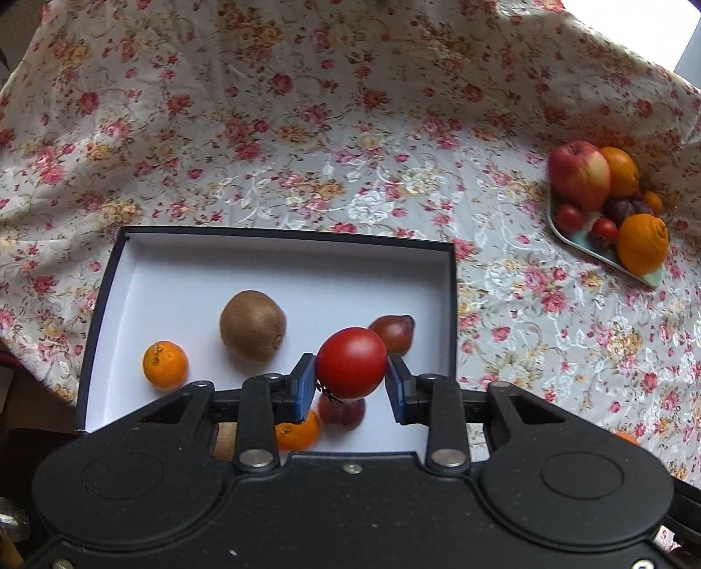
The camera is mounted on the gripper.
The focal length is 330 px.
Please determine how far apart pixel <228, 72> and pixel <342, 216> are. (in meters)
0.210 meters

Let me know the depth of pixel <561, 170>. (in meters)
0.273 meters

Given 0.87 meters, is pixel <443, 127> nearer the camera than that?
yes

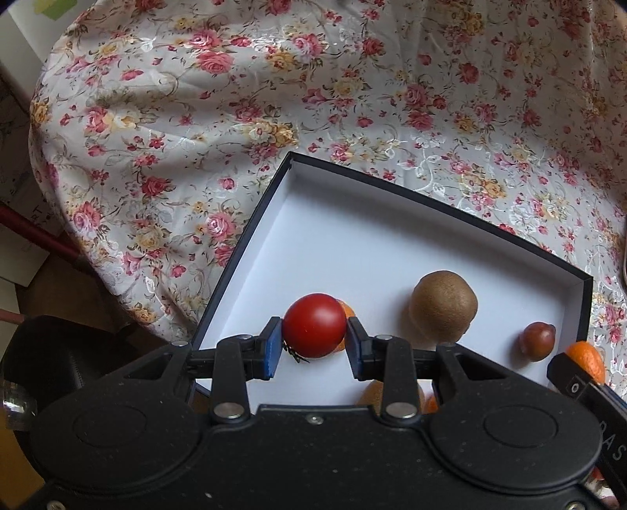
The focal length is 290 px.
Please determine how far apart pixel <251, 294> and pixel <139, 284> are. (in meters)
0.125 meters

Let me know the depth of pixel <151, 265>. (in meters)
0.274 meters

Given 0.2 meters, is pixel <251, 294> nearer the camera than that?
no

